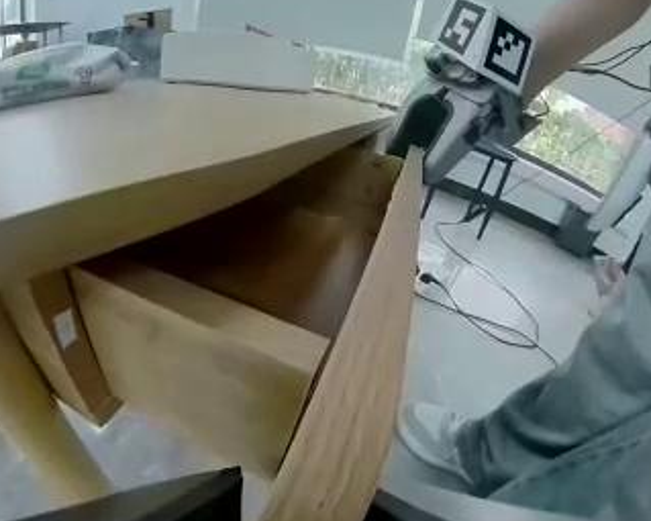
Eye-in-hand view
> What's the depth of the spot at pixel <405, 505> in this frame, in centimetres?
6.3
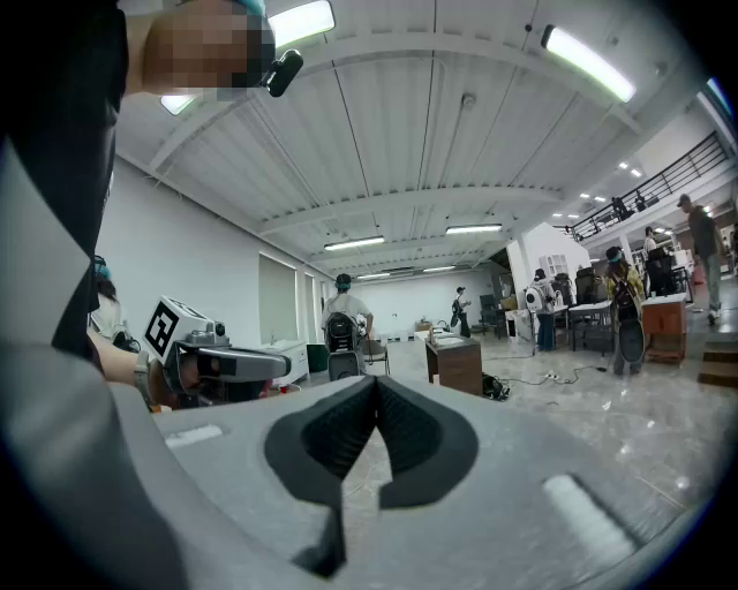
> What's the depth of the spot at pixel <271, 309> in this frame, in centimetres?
321.4
